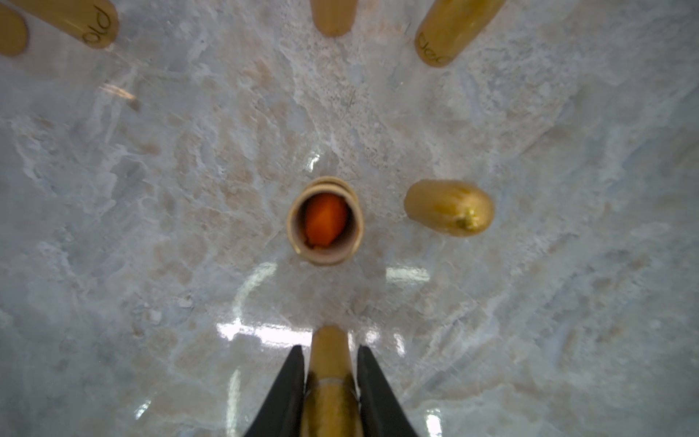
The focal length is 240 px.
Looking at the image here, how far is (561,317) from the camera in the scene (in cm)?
11.9

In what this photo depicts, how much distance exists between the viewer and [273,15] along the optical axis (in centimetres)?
10.1

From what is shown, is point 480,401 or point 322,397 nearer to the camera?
point 322,397

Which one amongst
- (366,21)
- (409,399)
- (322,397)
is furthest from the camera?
(409,399)

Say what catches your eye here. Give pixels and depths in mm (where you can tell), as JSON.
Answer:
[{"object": "open tube", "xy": [325, 221]}, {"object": "gold lipstick", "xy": [328, 337]}, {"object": "loose cap", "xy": [448, 208], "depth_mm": 80}]

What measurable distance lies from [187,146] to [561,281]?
0.183 m

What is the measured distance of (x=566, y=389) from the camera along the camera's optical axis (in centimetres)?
12.4

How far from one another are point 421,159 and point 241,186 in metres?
0.082

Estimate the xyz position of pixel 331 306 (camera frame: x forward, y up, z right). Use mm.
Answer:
(118, -39, -1)

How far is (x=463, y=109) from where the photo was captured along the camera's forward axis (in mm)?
106

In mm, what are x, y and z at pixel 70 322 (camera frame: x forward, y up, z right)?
(118, -47, -127)

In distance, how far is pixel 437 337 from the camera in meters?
0.120

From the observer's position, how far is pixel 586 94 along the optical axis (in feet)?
0.347

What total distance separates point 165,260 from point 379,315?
10.4cm

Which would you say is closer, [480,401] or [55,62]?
[55,62]

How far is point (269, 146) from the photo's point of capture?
10.8 centimetres

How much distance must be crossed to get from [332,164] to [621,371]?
0.571ft

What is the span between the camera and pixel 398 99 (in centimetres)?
10.6
